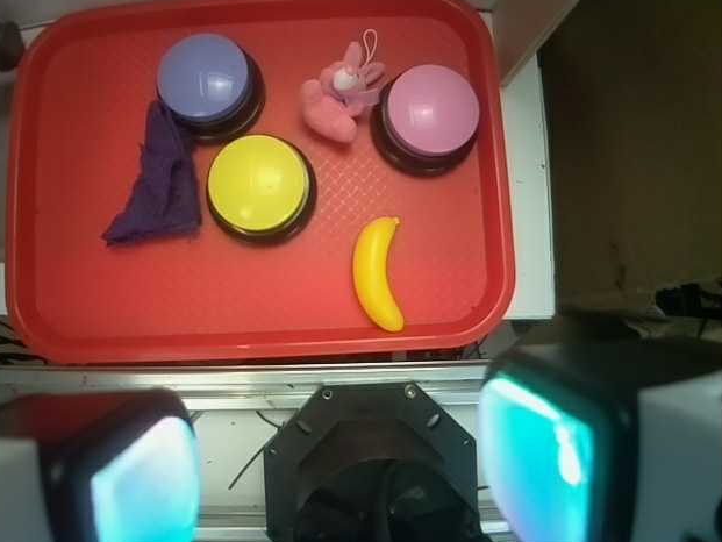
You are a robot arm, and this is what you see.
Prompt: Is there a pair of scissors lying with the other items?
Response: No, there isn't.

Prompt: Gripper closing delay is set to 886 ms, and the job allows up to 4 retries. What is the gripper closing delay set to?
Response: 886 ms

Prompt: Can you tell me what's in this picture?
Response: A robot's gripper is over a red tray holding some round buttons, a pink plush toy, a dark purple cloth and a yellow toy banana.

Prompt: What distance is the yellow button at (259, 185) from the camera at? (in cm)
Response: 27.3

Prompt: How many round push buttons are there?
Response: Three

